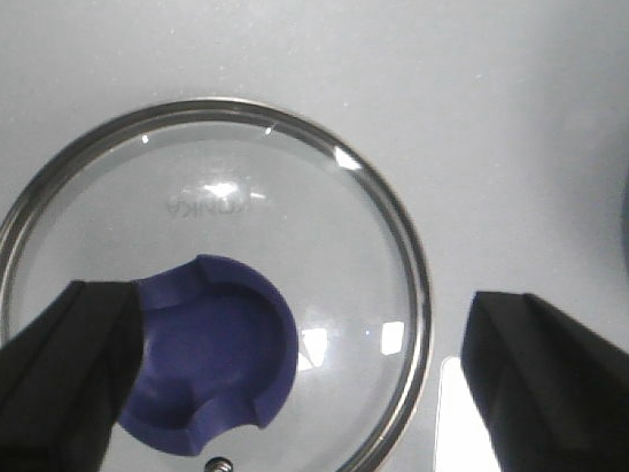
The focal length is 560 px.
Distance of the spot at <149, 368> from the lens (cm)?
17.4 centimetres
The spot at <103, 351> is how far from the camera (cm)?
8.7 centimetres
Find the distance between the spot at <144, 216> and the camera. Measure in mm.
224 millimetres
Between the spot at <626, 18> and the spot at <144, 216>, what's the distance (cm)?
21.2 centimetres
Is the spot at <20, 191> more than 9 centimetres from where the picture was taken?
yes
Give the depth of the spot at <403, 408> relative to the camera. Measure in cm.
22.9 centimetres
